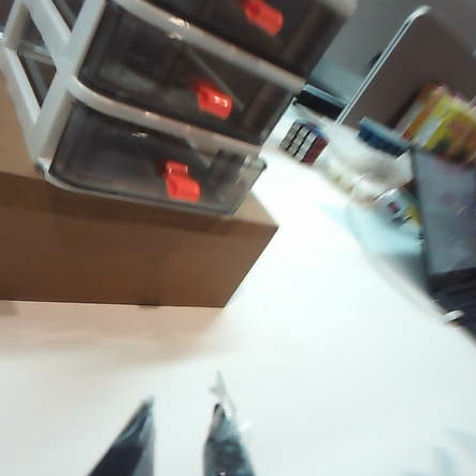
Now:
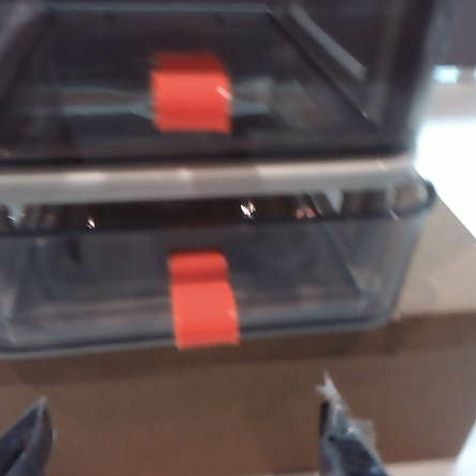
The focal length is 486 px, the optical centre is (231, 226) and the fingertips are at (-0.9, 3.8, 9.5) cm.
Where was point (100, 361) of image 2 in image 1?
[96, 208]
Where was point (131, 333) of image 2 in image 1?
[135, 191]
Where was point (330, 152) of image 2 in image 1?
[235, 136]
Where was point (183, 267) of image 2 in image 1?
[172, 167]
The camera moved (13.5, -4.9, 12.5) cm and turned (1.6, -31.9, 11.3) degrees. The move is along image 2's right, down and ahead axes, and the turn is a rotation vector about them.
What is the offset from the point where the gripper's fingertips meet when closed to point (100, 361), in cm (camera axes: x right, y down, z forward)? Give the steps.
In image 1: (96, 208)
Lens distortion: small
With the camera's turn undone = (96, 208) rotated by (-1.6, 31.9, -11.3) degrees = (372, 221)
Disparity in x = 372 - 100 = 272 px
Pixels from centre = 372 - 231 = 141 px
Depth = (focal length · move right - pixels from centre · move ahead) / disparity = (486 · 13.5 - 141 · 12.5) / 272 = (6561 - 1762.5) / 272 = 4798.5 / 272 = 17.6 cm
Right of the camera = (x - centre x) · depth / focal length = (100 - 231) · 17.6 / 486 = -4.7 cm
Down from the camera = (y - centre y) · depth / focal length = (361 - 226) · 17.6 / 486 = 4.9 cm
Offset = (right, down, depth) - fingertips = (-4.7, 4.9, 17.6) - (-0.9, 3.8, 9.5) = (-3.8, 1.1, 8.1) cm
Between the fingers? no
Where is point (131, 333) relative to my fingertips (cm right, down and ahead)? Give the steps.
In image 1: (135, 191)
Lens distortion: small
With the camera's turn undone = (135, 191) rotated by (-1.6, 31.9, -11.3) degrees = (409, 196)
Disparity in x = 409 - 131 = 278 px
Pixels from centre = 409 - 231 = 178 px
Depth = (focal length · move right - pixels from centre · move ahead) / disparity = (486 · 13.5 - 178 · 12.5) / 278 = (6561 - 2225) / 278 = 4336 / 278 = 15.6 cm
Right of the camera = (x - centre x) · depth / focal length = (131 - 231) · 15.6 / 486 = -3.2 cm
Down from the camera = (y - centre y) · depth / focal length = (333 - 226) · 15.6 / 486 = 3.4 cm
Offset = (right, down, depth) - fingertips = (-3.2, 3.4, 15.6) - (-0.9, 3.8, 9.5) = (-2.3, -0.4, 6.1) cm
Between the fingers? no
